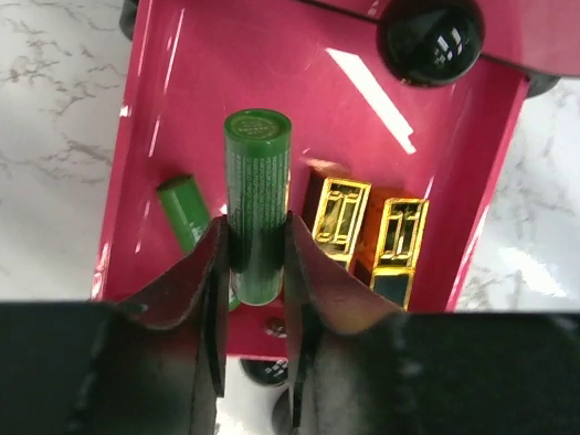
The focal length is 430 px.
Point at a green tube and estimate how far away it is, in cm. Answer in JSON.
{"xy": [259, 134], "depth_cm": 11.5}
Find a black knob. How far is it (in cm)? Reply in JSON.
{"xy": [432, 43], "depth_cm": 12.1}
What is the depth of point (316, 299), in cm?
7.9
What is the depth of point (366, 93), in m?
0.212
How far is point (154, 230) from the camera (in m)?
0.208
